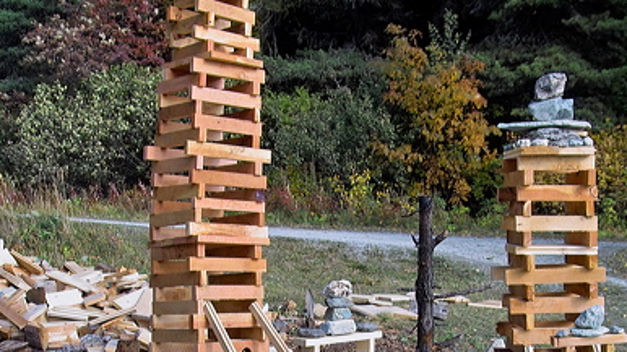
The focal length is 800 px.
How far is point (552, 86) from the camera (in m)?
5.32
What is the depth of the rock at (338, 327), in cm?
489.1
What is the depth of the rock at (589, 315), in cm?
484.8
